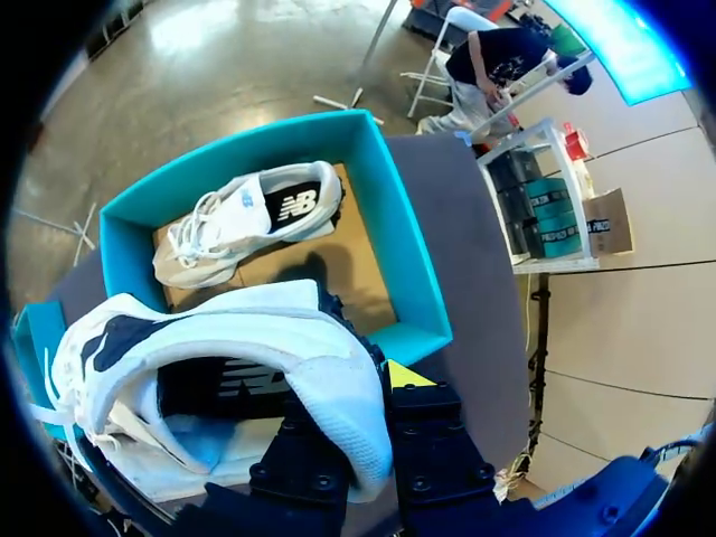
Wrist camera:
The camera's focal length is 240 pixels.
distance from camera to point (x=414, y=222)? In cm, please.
~24.9 cm

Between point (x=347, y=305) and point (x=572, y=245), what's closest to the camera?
Point (x=347, y=305)

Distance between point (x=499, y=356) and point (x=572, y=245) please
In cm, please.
~110.1 cm

